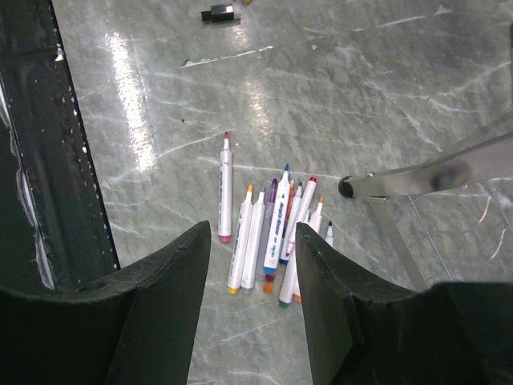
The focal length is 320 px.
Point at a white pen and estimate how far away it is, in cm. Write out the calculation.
Pixel: (246, 208)
Edges: (232, 293), (250, 185)
Apparent size = √((250 − 232)² + (293 − 185)²) = 109 px
Actual size ≈ 11.2 cm
Depth = focal length × actual size ÷ apparent size = 320 × 11.2 ÷ 109 = 32.9 cm
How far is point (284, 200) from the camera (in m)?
0.320
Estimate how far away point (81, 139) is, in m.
0.316
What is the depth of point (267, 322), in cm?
33.3
